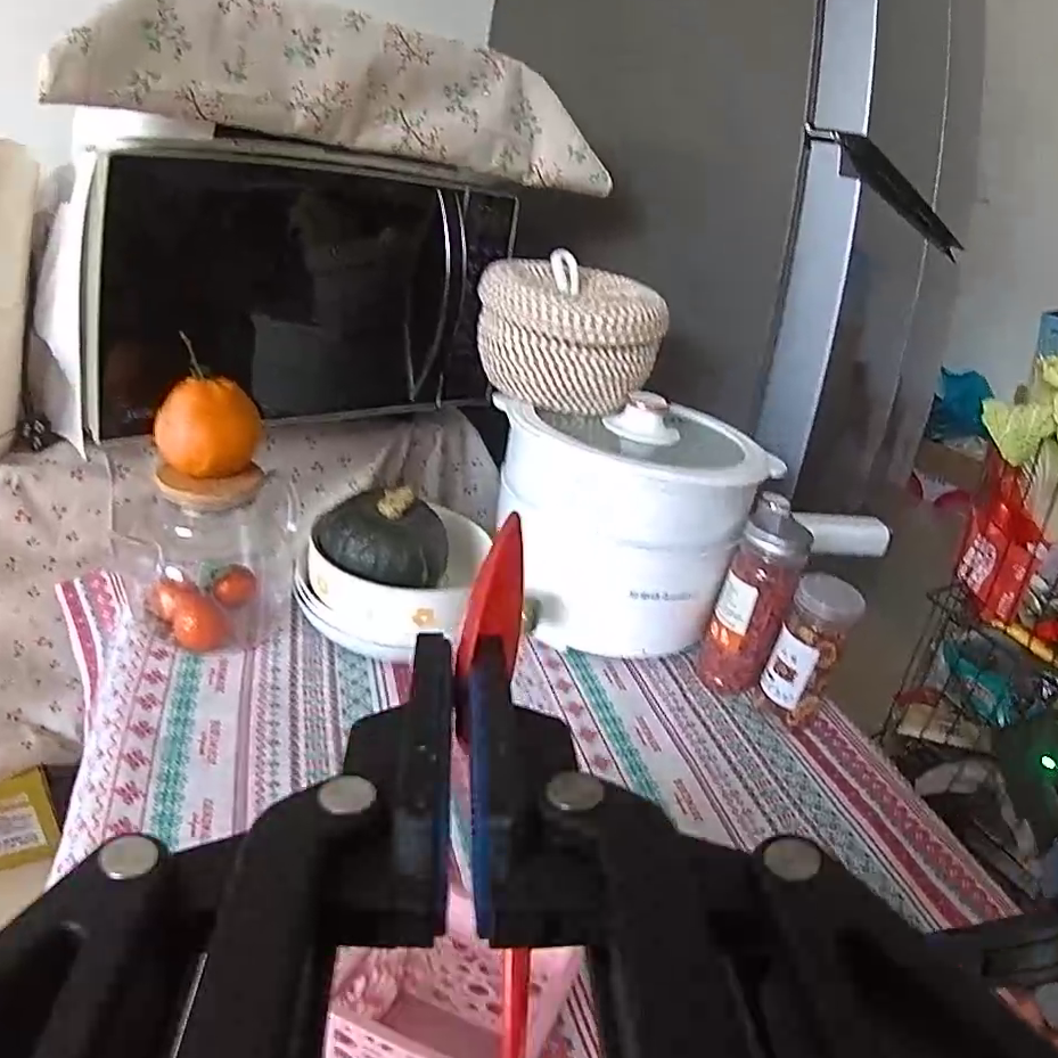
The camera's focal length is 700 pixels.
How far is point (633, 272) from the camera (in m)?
0.830
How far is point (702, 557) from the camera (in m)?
0.523
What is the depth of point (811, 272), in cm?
66.1
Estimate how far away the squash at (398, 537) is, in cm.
52.8
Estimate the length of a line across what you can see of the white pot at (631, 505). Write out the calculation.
Real size ≈ 21.7 cm
Edge pixels: (640, 395), (640, 656)
Size in pixels = 656 − 395 = 261 px
